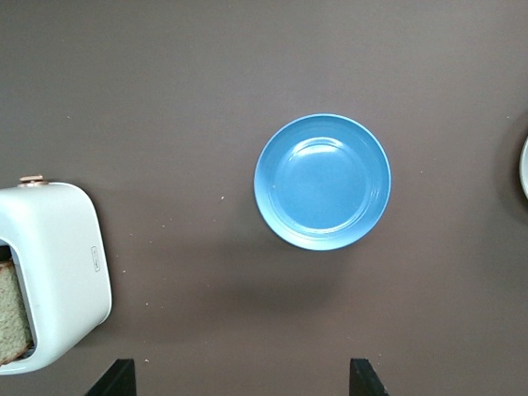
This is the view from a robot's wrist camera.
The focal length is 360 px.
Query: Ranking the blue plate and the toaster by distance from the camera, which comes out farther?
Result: the blue plate
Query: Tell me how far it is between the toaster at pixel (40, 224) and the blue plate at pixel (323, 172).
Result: 37.9 cm
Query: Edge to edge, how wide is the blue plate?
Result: 19.8 cm
